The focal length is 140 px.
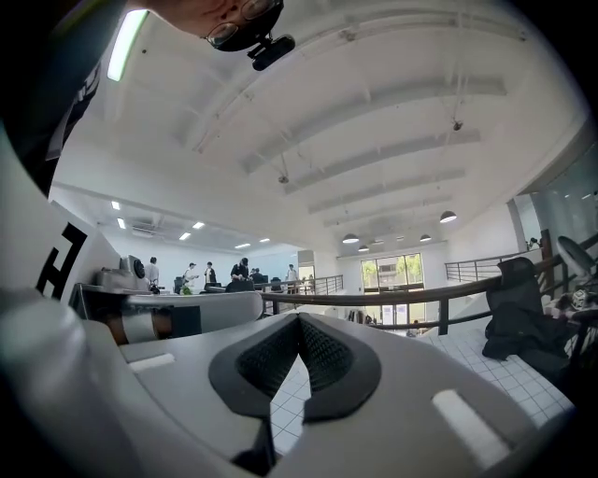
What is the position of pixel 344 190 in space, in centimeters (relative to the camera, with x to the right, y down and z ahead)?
(144.9, -163.5, 429.3)

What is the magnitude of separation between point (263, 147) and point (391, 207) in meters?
4.881

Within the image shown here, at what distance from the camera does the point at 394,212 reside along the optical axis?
4.906 meters

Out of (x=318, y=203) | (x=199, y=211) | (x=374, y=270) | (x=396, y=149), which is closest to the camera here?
(x=199, y=211)

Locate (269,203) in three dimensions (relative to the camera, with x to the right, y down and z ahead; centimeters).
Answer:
(-80.5, -101.5, 369.5)

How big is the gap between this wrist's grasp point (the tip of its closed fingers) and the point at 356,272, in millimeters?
7619

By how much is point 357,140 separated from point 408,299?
303.7 centimetres

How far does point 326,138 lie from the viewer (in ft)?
7.913

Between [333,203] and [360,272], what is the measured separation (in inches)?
160.00

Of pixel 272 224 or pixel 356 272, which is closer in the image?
pixel 272 224

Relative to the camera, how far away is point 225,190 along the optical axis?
2594mm

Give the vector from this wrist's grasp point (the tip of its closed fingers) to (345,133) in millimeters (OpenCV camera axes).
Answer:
(895, -2159, 2162)

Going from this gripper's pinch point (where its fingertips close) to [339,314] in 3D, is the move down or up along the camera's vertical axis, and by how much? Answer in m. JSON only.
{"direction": "down", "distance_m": 4.091}

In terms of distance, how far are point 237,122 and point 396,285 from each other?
836.5 centimetres

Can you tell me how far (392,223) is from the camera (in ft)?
19.021

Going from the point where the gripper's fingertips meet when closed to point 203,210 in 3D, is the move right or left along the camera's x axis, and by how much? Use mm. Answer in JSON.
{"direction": "left", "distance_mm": 1669}

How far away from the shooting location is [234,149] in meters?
2.381

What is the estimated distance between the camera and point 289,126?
207.4cm

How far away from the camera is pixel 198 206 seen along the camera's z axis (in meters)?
2.086

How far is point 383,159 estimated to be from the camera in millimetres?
2703

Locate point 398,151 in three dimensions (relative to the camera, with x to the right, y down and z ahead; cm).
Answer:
(225.4, -204.7, 249.9)

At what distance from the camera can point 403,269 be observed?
238.47 inches

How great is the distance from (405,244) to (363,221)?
240.0cm

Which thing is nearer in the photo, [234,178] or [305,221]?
[234,178]

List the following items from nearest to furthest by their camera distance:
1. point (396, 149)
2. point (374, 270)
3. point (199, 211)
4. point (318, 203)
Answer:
1. point (199, 211)
2. point (396, 149)
3. point (318, 203)
4. point (374, 270)

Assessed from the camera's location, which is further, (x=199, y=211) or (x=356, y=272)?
(x=356, y=272)

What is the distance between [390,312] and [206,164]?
9297 mm
